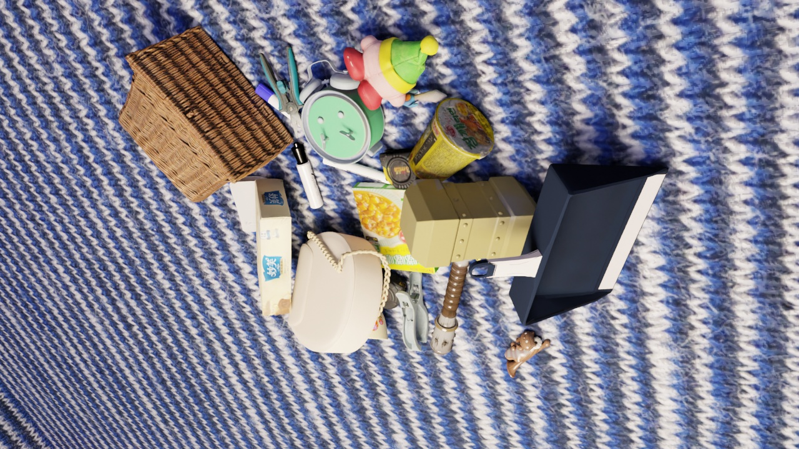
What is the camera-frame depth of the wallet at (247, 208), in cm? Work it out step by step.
Edges: (255, 176), (246, 233)
Actual span parallel to the image plane ≈ 11.2 cm
Span in the image = √((255 - 246)² + (233 - 176)²) = 58 px
Focal length ≈ 570 px
Distance from the camera = focal length · actual span / span in the image = 570 · 11.2 / 58 = 110.1 cm
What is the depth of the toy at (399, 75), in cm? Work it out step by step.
Edges: (343, 51), (437, 51)
Actual span parallel to the image plane ≈ 13.2 cm
Span in the image = 437 - 343 = 94 px
Distance from the camera = focal length · actual span / span in the image = 570 · 13.2 / 94 = 80.0 cm
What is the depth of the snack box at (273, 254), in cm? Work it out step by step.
Edges: (273, 179), (273, 315)
Actual span parallel to the image plane ≈ 25.1 cm
Span in the image = 315 - 179 = 136 px
Distance from the camera = focal length · actual span / span in the image = 570 · 25.1 / 136 = 105.2 cm
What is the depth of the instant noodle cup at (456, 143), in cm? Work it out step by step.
Edges: (415, 145), (494, 144)
Actual span parallel to the image plane ≈ 11.6 cm
Span in the image = √((494 - 415)² + (145 - 144)²) = 79 px
Distance from the camera = focal length · actual span / span in the image = 570 · 11.6 / 79 = 83.7 cm
